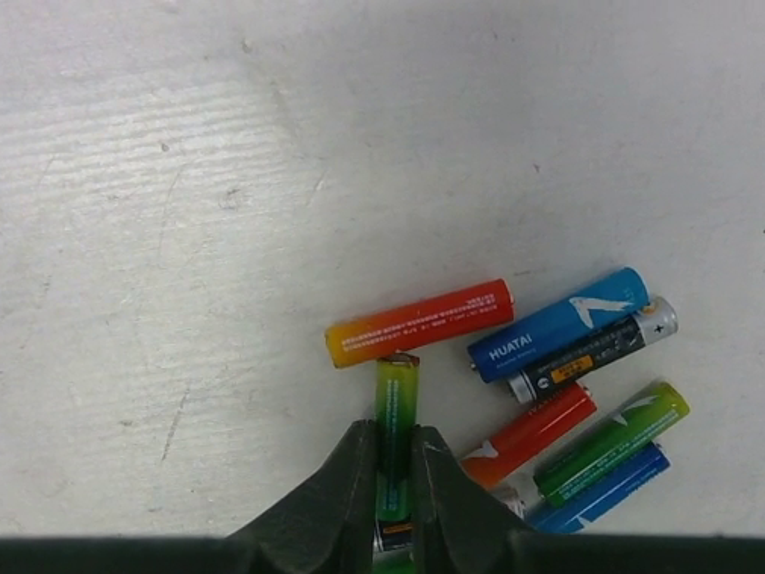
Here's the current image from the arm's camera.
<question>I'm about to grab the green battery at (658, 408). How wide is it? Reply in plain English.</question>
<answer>Edge to edge, the green battery at (658, 408) spans 10mm.</answer>
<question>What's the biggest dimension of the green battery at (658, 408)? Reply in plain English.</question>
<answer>The length of the green battery at (658, 408) is about 42mm.</answer>
